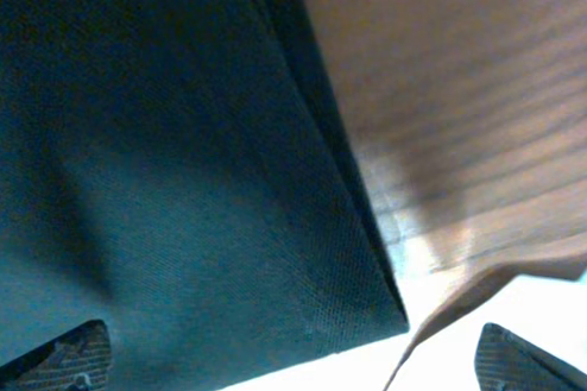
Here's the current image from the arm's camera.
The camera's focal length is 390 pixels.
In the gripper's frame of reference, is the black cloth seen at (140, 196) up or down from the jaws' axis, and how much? up 3.6 cm
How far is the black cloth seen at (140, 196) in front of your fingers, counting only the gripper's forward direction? 1.4 cm
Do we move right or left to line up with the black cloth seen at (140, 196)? left
